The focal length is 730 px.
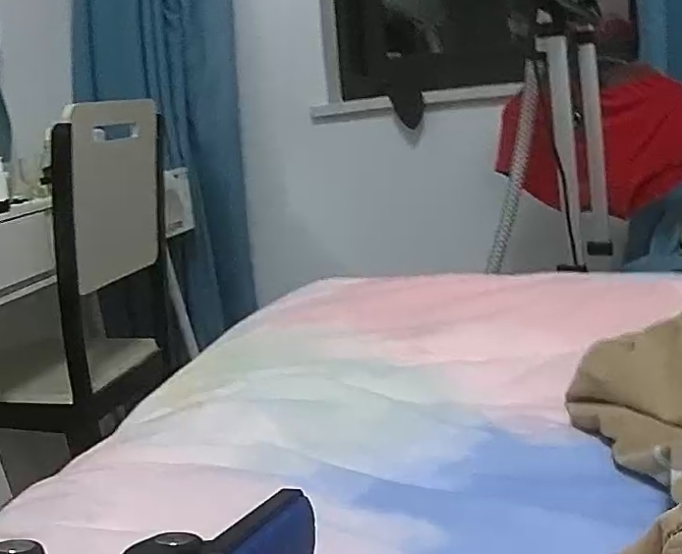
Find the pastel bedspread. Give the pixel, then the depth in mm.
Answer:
(397, 419), 435 mm

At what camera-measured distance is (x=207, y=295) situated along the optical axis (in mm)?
1900

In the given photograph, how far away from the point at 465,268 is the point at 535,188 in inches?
16.72

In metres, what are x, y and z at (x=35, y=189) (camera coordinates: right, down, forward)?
(-0.698, -0.202, 1.551)

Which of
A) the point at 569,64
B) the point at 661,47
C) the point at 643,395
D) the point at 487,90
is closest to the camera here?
the point at 643,395

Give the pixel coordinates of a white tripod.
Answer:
[574,133]

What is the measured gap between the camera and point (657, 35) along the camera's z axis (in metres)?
1.39

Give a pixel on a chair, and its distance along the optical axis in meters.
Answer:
[107,241], 1.342 meters

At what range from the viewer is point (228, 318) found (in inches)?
76.45

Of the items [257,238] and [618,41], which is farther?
[257,238]

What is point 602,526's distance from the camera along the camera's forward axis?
29.5 cm

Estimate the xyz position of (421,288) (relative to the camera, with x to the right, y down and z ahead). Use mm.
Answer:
(74, 10, 673)

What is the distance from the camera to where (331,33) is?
177.3 cm

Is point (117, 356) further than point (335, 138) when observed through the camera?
No

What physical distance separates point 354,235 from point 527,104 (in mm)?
722

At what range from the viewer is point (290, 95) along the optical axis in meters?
1.83

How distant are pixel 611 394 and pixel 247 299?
1597 mm

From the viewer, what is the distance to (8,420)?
4.333 ft

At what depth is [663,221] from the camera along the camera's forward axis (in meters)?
1.36

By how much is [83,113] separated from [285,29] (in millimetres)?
741
